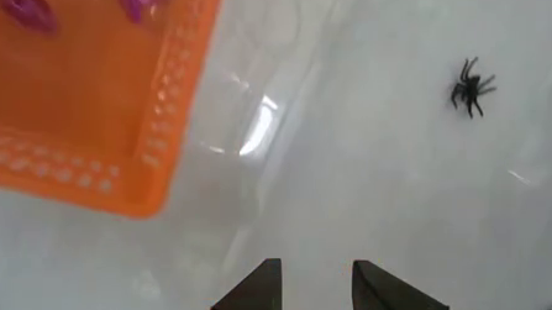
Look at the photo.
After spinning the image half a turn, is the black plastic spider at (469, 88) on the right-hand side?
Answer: no
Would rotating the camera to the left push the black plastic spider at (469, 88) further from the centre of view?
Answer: yes
